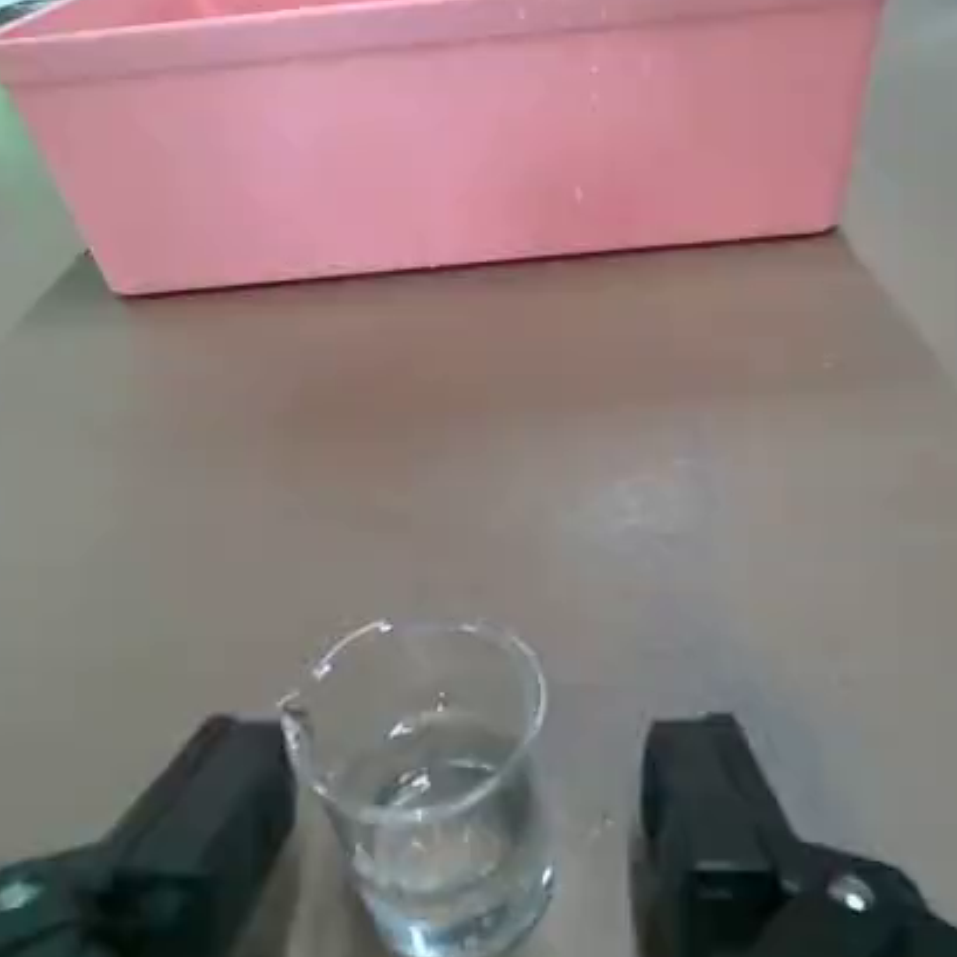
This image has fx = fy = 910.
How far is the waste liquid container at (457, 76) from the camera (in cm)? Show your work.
Physical size ~ 30.2 cm
Edge pixels: (29, 131), (872, 50)
Apparent size = sqrt((872 - 29)**2 + (131 - 50)**2) = 847 px
Depth = focal length * physical size / apparent size = 910 * 30.2 / 847 = 32.4 cm
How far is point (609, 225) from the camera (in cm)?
35.7
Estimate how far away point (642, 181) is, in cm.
34.4
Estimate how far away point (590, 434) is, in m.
0.269
